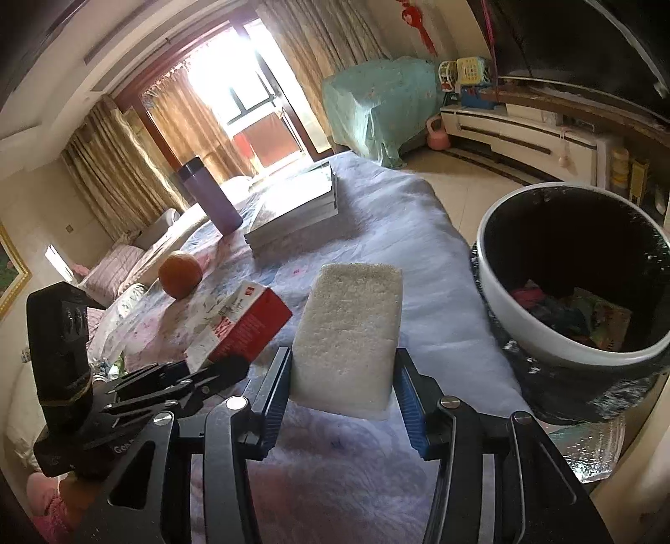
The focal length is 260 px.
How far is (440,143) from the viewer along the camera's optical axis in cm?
162.7

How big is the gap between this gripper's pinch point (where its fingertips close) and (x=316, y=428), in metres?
0.076

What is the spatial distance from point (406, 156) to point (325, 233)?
71.94 inches

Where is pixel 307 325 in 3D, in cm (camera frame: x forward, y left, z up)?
(11.8, 1.5, -1.8)

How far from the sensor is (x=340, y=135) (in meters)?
2.266

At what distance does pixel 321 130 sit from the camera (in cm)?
244.5

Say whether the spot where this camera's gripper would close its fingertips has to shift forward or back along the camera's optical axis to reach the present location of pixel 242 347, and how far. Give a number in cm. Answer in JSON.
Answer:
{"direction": "forward", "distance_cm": 2.8}

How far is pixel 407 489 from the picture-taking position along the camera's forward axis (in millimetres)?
111

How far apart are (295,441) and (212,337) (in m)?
0.095

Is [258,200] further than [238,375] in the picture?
Yes

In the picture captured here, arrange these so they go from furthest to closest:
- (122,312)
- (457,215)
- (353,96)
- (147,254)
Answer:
(147,254) > (353,96) > (122,312) > (457,215)

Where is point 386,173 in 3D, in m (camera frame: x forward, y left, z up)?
(0.406, -0.079, 0.193)

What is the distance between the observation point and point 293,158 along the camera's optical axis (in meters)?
3.439

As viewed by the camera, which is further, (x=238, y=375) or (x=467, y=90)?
(x=467, y=90)

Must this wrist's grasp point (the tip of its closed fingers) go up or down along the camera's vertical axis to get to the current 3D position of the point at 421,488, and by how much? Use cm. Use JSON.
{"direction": "down", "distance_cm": 7.8}

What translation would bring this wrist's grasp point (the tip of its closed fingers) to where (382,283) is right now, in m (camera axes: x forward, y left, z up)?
(-0.005, -0.020, 0.038)

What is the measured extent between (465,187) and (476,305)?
1341mm

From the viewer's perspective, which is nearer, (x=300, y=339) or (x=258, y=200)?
(x=300, y=339)

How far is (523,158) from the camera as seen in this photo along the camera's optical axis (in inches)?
39.42

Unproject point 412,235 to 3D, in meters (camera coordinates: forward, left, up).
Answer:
(0.256, -0.075, 0.053)

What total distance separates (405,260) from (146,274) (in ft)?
6.969

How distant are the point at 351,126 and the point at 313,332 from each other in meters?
2.296

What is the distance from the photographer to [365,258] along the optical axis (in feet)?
0.877

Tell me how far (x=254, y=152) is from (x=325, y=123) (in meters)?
1.630

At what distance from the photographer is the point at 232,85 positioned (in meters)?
2.678

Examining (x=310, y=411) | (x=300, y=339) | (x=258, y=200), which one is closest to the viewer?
(x=300, y=339)

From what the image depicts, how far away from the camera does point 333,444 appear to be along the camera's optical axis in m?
0.151
